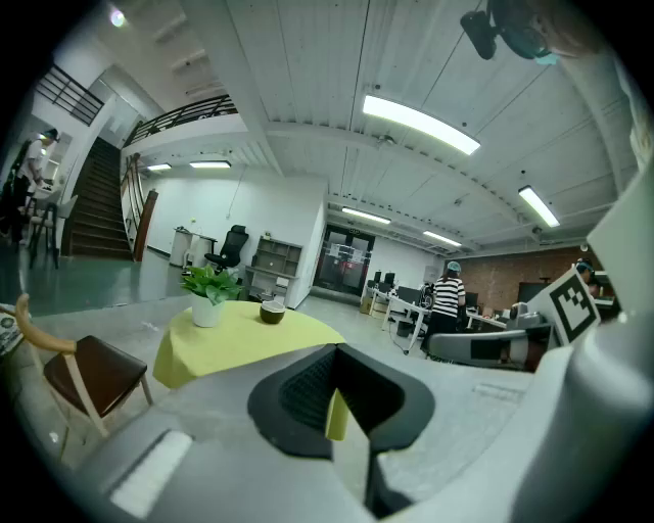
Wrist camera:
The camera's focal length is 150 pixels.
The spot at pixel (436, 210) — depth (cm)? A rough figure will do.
approx. 286 cm
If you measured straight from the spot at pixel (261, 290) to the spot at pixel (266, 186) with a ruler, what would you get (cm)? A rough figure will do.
approx. 213 cm
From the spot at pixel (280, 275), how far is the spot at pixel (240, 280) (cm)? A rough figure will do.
approx. 88 cm
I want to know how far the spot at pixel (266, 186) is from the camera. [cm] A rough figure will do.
approx. 289 cm
